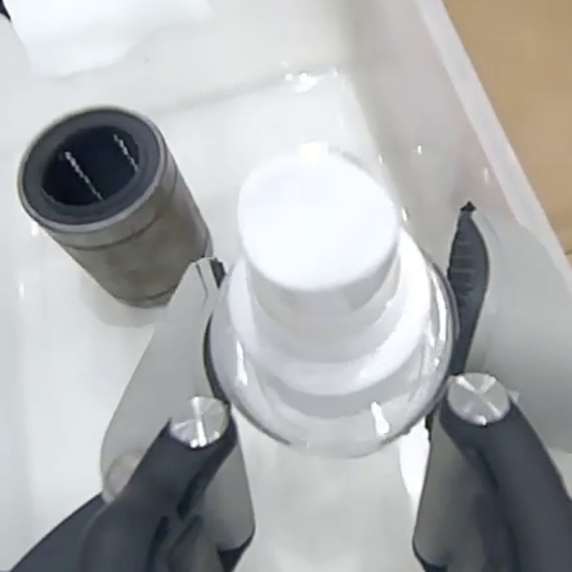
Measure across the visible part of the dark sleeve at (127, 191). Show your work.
Real size ≈ 4.9 cm
Edges: (67, 252), (169, 150)
Size in pixels = √((169 − 67)² + (252 − 150)²) = 144 px
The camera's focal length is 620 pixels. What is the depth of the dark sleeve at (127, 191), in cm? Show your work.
Distance = focal length × real size / size in pixels = 620 × 4.9 / 144 = 21.1 cm
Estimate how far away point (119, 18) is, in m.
0.253
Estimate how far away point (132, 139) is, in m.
0.215
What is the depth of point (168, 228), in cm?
22.3
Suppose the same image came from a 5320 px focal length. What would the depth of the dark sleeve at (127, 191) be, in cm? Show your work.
Distance = focal length × real size / size in pixels = 5320 × 4.9 / 144 = 181.0 cm
